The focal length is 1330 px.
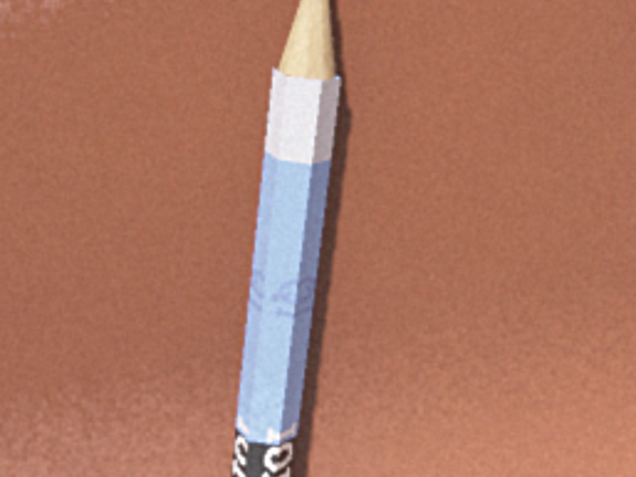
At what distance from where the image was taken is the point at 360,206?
0.551 feet

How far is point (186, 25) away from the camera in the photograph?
0.163 m

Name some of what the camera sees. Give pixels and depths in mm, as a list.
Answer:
- pencil (275,339): 166 mm
- tray (567,263): 168 mm

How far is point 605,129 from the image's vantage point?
0.162m

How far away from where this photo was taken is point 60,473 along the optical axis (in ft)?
0.602
